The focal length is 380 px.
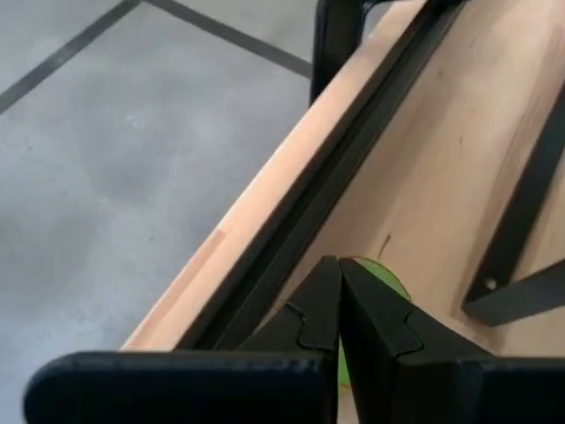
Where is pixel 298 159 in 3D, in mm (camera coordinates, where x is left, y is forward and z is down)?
(-9, 200, -27)

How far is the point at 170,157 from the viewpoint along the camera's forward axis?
1.213 metres

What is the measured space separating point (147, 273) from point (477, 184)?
0.986 m

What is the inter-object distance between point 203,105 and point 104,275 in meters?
0.626

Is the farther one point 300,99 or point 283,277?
point 300,99

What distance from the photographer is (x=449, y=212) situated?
0.186 metres

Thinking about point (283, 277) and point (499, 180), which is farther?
point (499, 180)

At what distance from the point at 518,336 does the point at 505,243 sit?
44 millimetres

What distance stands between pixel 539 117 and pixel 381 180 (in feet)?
0.352

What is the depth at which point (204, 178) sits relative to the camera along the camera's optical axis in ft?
3.845

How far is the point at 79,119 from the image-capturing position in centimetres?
129.6

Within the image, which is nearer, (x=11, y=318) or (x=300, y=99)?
(x=11, y=318)

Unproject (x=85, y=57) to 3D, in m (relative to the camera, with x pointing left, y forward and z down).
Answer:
(0.721, 1.434, -0.568)

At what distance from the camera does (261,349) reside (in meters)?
0.060

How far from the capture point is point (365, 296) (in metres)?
0.079

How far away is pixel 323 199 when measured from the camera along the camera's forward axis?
17.6 centimetres

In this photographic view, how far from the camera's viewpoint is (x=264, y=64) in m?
1.385

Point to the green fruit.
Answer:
(387, 280)
